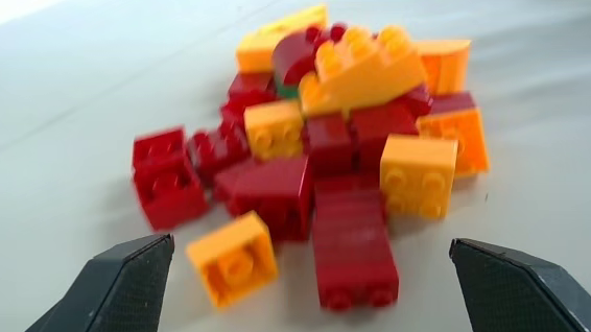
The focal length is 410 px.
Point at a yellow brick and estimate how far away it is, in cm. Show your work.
Location: (232, 259)
Edges: (202, 279), (270, 242)
Size in pixels = √((270 − 202)² + (279 − 242)²) = 77 px
Actual size ≈ 2.9 cm
Distance = focal length × actual size / size in pixels = 410 × 2.9 / 77 = 15.4 cm
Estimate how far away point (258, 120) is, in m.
0.227
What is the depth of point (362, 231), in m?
0.171
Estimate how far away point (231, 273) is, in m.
0.158
